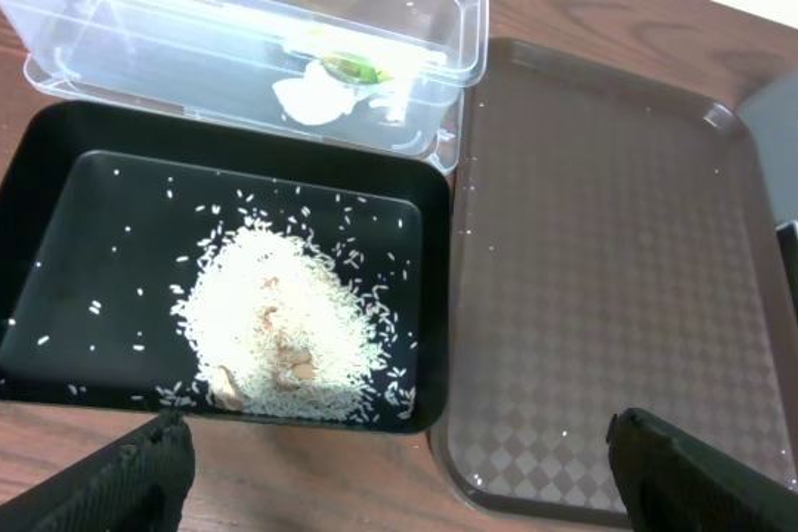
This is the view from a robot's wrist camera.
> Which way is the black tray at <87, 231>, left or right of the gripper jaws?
left
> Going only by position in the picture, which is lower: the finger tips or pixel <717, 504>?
pixel <717, 504>
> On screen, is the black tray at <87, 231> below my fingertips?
no
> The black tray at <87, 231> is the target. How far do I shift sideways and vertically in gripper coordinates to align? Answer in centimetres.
left: 20.3 cm and down: 4.4 cm
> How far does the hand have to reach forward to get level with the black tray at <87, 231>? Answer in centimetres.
approx. 22.0 cm
